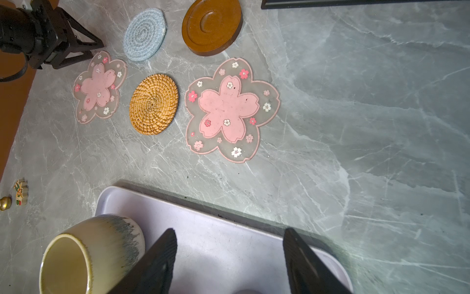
[request] Quick one: in the hand's frame, is the rattan coaster at [154, 101] up or down from the tool line, and how far?
[reply] up: 1.8 centimetres
[request] What is the fingertip distance to the pink flower coaster at [232, 104]?
a) 42.2 centimetres b) 19.2 centimetres c) 28.5 centimetres d) 62.5 centimetres
[reply] b
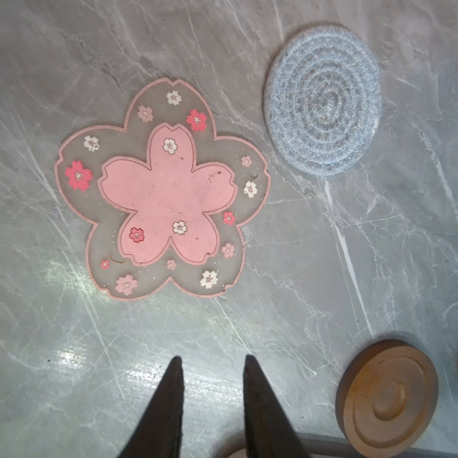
[request] Quick one: in the hand's frame, is the brown ringed coaster at [389, 384] up or down from the tool line, and how far?
a) up: 15.4 centimetres b) down: 15.4 centimetres
[reply] b
[request] What is the fingertip distance to the grey coaster at [323, 86]?
a) 35.9 centimetres b) 20.5 centimetres c) 11.8 centimetres
[reply] b
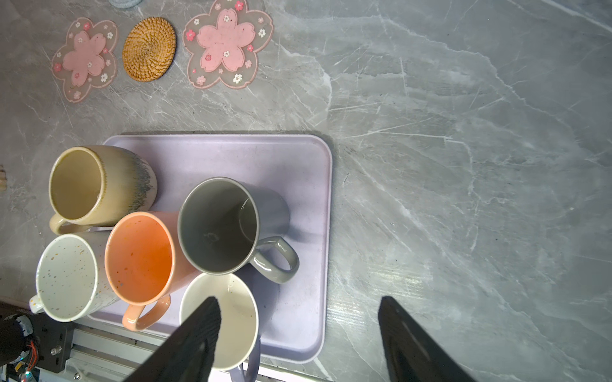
[request] Quick one: in the hand's frame, is the pink flower coaster at [226, 35] up or down from the tool line, and how far?
a) up: 13.7 centimetres b) down: 13.7 centimetres
[reply] a
[request] What is the fingertip distance to the grey mug at [234, 216]?
a) 21.6 centimetres b) 13.1 centimetres
[reply] a
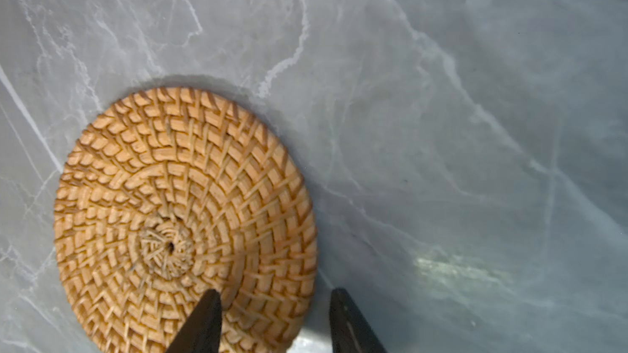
[request] Quick one: in the hand's frame, is the rattan coaster at [184, 209] up or down from the tool line, and how far?
a) up: 2.2 centimetres b) down: 2.2 centimetres
[reply] a
